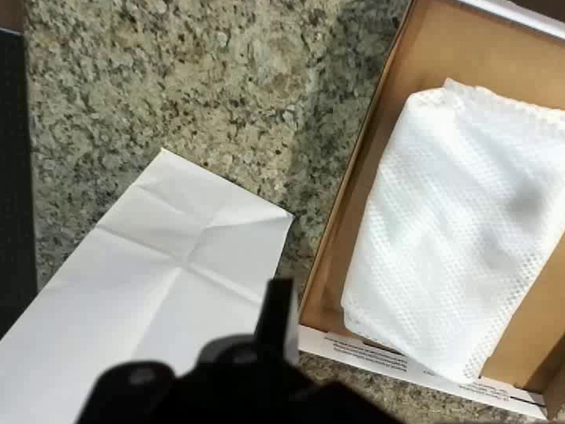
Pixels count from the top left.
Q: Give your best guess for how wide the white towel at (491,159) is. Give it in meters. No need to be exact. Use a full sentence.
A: The white towel at (491,159) measures 0.18m across.
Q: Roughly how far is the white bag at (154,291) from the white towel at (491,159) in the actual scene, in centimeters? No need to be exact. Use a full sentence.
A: The real-world distance between the white bag at (154,291) and the white towel at (491,159) is approximately 29cm.
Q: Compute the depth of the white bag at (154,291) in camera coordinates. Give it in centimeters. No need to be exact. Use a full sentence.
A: From the lens, the white bag at (154,291) is about 43cm away.
